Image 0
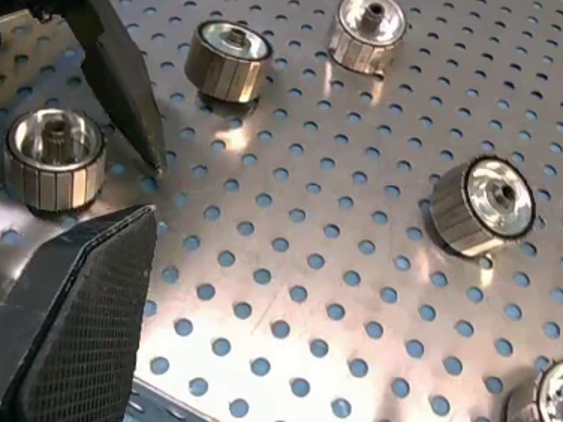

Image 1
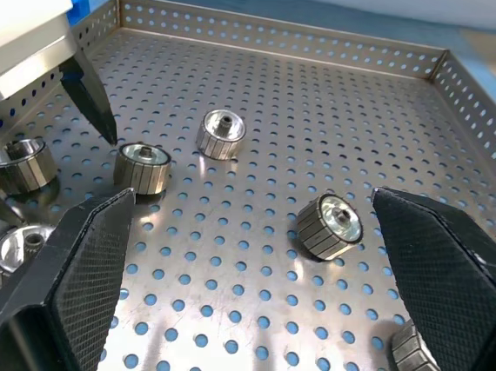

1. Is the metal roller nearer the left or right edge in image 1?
Left.
